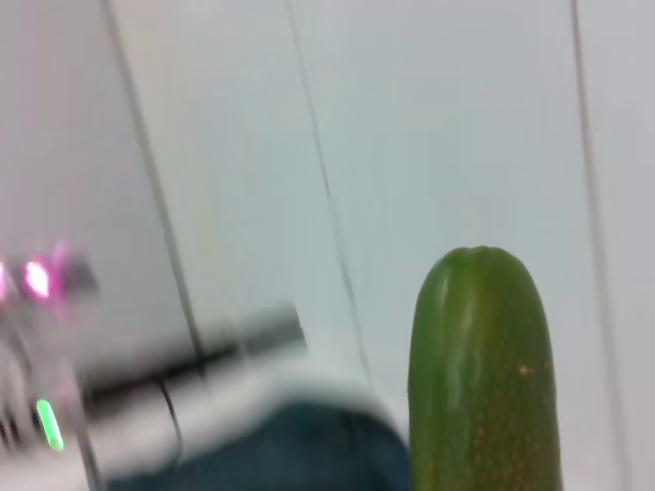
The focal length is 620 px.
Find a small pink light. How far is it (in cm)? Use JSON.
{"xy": [37, 278], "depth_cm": 145.4}
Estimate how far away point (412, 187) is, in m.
0.68
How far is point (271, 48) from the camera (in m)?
0.81
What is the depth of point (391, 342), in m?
0.81
